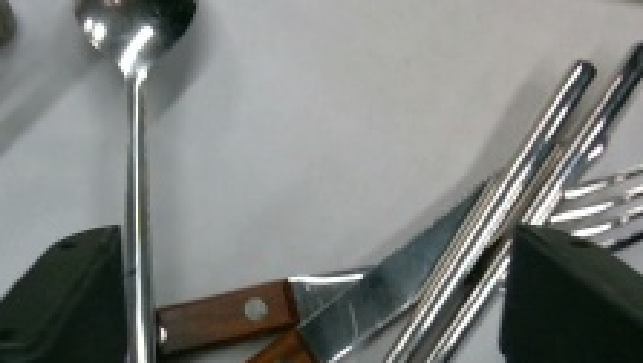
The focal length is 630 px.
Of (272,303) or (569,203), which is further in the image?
(569,203)

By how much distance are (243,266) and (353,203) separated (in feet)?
0.121

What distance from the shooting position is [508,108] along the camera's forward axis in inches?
7.88

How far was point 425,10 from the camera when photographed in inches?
8.25

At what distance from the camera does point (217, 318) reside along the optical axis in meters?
0.161

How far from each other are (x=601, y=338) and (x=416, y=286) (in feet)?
0.305

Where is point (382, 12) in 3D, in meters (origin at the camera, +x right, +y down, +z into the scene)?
(0.019, -0.054, 0.207)

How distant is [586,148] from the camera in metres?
0.196

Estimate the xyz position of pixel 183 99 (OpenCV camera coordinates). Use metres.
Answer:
(-0.042, -0.025, 0.189)

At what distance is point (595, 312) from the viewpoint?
80 mm

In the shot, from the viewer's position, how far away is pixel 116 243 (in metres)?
0.093

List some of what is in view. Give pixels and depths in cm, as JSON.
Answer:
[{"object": "long steel spoon", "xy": [136, 234], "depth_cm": 16.9}, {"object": "fork", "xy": [618, 200], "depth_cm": 19.2}]

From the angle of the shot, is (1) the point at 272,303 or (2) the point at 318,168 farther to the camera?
(2) the point at 318,168

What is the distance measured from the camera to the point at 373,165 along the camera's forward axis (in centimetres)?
18.8

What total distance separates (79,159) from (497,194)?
12.1cm

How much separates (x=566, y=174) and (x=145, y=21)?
0.437 feet

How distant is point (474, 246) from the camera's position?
177 mm

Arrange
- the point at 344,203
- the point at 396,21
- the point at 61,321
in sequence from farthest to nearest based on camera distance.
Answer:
the point at 396,21
the point at 344,203
the point at 61,321
